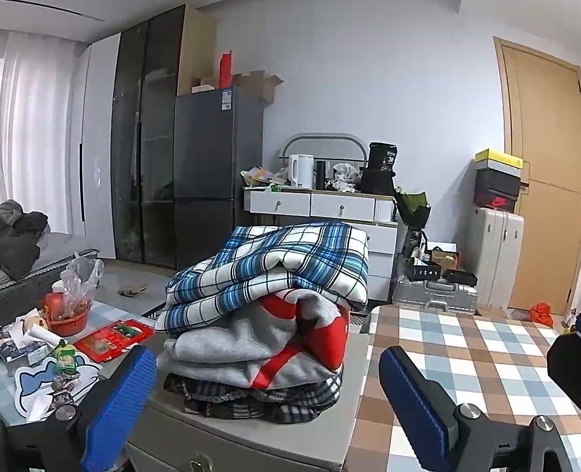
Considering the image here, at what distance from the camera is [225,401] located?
1.100 ft

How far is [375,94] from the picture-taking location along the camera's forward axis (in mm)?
1855

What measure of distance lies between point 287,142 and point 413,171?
875 millimetres

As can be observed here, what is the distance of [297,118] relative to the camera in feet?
6.64

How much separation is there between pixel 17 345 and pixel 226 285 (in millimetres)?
699

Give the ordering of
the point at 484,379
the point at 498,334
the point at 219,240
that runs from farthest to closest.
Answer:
the point at 219,240, the point at 498,334, the point at 484,379

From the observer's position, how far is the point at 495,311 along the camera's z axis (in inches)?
55.78

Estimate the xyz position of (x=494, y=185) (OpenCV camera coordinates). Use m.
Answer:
(1.205, -0.328, 1.470)

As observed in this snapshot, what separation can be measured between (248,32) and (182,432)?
2553 mm

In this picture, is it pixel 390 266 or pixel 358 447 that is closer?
pixel 358 447

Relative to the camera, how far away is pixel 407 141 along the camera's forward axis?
6.082ft

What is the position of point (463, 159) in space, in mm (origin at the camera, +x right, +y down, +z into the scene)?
(1177, -545, 1764)

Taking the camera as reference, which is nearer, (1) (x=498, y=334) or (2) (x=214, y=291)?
(2) (x=214, y=291)

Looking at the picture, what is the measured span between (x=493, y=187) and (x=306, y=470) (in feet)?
5.82

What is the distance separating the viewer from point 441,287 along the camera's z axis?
1.34 m

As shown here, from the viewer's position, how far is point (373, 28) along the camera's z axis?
1762 mm

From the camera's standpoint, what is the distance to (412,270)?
1.40 metres

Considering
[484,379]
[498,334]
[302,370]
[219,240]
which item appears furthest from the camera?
[219,240]

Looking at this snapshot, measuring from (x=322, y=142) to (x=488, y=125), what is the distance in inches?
47.87

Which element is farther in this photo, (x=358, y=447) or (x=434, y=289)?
(x=434, y=289)

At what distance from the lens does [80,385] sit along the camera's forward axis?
47.4 cm

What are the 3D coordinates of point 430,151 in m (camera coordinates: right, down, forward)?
(0.944, -0.582, 1.820)

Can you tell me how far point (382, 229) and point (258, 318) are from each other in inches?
56.00
